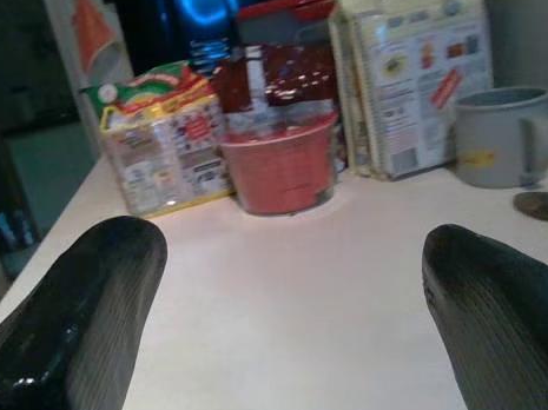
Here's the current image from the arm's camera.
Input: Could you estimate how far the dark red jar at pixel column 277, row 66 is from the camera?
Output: 55.1 cm
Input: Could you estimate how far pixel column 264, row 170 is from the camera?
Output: 47.5 cm
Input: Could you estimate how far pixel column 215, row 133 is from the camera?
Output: 55.9 cm
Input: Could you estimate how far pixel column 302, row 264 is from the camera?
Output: 38.9 cm
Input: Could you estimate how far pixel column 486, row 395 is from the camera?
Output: 8.0 cm
